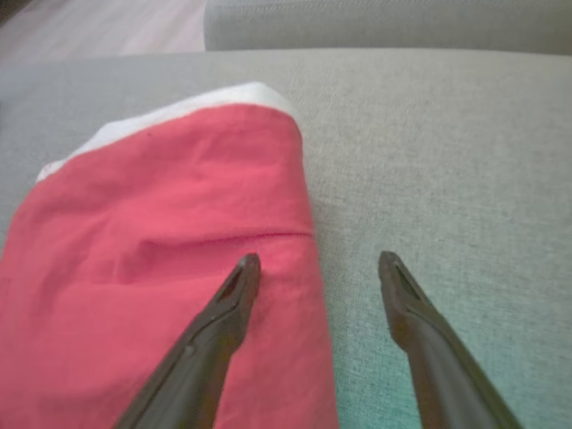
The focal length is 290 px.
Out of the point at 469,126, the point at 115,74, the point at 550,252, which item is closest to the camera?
the point at 550,252

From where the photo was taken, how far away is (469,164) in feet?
0.561

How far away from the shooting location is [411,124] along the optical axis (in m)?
0.201

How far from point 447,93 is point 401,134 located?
5.8 centimetres

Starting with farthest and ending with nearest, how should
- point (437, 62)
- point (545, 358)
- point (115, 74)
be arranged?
point (115, 74)
point (437, 62)
point (545, 358)

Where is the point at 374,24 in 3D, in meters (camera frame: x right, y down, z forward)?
(0.118, -0.253, 0.397)

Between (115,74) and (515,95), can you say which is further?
(115,74)

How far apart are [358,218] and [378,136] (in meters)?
0.069

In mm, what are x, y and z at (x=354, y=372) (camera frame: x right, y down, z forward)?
(30, 70, 121)

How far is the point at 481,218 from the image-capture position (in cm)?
14.8

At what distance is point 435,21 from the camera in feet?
1.220

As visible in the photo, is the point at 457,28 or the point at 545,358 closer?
the point at 545,358

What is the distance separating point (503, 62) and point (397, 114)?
0.343 feet

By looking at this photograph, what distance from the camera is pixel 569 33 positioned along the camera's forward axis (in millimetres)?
337

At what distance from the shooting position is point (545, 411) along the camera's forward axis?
0.321 feet

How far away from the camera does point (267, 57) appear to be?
28.8cm

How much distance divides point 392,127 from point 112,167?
171 mm

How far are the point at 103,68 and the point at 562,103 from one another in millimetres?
434

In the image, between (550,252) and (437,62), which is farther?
(437,62)

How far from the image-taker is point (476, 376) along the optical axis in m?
0.055

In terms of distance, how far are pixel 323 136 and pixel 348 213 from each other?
70mm

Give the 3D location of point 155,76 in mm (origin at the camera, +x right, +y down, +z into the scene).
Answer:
(-129, -137, 313)

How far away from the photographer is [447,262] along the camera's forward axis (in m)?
0.139
